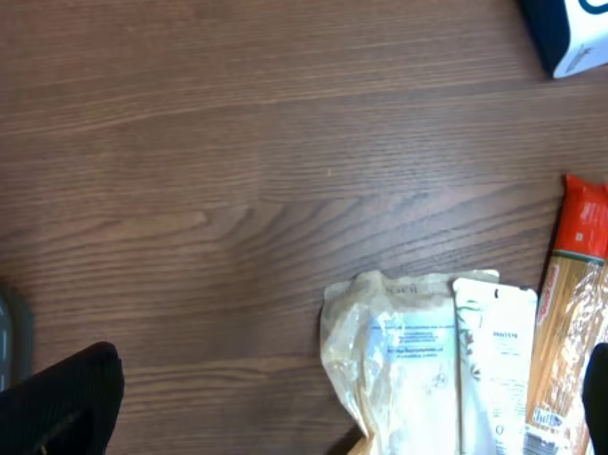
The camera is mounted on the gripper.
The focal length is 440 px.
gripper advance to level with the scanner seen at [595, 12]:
28.3 cm
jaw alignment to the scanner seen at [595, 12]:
18.3 cm right, 6.4 cm up
